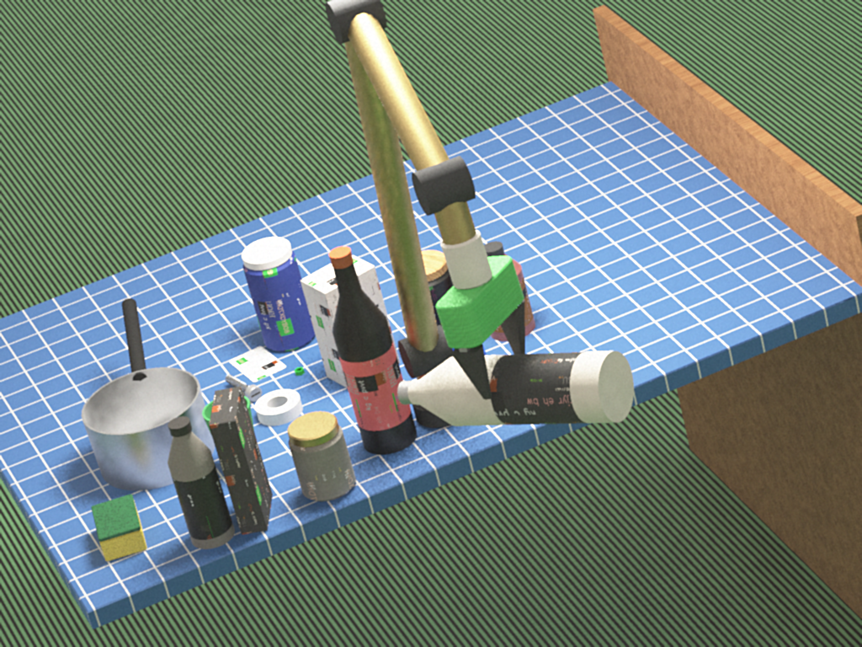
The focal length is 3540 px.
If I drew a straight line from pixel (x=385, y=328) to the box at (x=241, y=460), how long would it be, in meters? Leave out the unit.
0.27
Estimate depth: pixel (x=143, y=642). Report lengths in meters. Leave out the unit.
5.88
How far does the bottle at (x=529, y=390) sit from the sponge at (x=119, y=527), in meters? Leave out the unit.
0.70
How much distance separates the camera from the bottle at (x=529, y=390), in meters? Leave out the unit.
4.35
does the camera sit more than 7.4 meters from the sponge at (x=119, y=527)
no
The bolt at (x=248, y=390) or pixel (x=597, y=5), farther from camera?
pixel (x=597, y=5)
